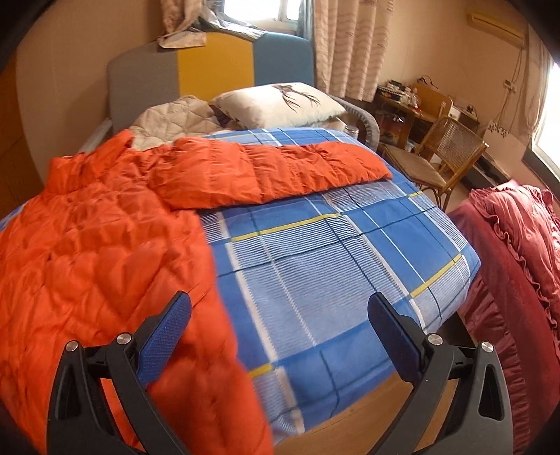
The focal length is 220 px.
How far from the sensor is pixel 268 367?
161 mm

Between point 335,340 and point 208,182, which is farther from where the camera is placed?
point 208,182

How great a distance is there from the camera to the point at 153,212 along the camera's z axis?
0.239 metres

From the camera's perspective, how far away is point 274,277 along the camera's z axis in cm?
22.9

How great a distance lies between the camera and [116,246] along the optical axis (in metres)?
0.194

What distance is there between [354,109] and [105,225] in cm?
106.4

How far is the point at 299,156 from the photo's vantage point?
1.241 ft

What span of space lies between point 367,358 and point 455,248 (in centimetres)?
26.8

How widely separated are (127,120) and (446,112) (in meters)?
2.286

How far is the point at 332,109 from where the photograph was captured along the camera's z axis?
84.3 centimetres

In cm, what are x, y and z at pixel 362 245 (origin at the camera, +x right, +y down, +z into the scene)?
(10.7, 1.5, 26.8)

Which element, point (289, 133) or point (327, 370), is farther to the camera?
point (289, 133)

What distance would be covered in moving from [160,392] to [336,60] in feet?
5.300

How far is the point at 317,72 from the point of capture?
3.408 feet

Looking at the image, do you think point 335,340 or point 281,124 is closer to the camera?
point 335,340

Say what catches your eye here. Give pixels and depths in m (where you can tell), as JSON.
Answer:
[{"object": "wicker chair", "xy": [445, 153], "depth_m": 0.912}, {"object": "sheet", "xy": [333, 265], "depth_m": 0.245}, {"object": "white pillow", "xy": [280, 103], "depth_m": 0.722}, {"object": "beige quilt", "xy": [170, 119], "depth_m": 0.714}, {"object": "red ruffled cover", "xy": [518, 258]}]

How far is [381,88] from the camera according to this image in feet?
4.189

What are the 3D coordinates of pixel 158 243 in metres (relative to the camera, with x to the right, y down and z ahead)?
(-0.128, 0.009, 0.198)
